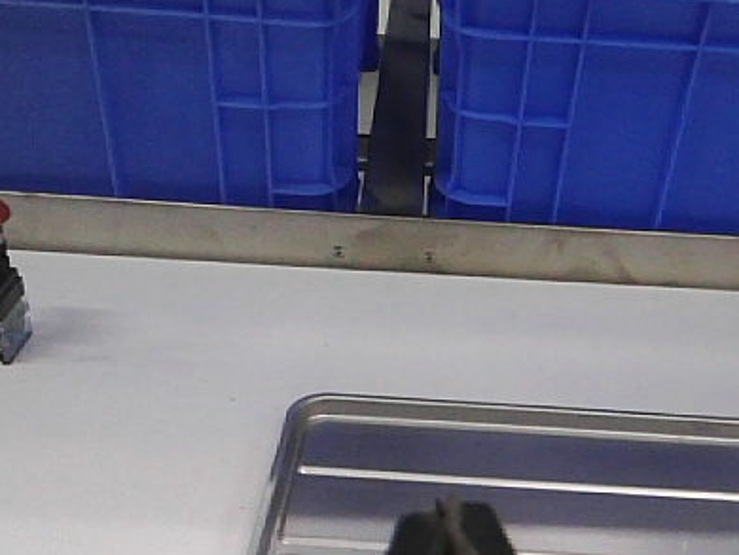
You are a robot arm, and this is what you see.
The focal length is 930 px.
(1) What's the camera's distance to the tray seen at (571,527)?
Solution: 15 inches.
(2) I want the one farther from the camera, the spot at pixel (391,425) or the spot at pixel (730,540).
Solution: The spot at pixel (391,425).
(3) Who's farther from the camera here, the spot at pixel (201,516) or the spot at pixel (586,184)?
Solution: The spot at pixel (586,184).
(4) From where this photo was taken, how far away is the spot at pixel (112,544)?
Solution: 14 inches.
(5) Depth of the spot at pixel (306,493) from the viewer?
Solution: 15 inches.
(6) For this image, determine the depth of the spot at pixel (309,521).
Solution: 15 inches.
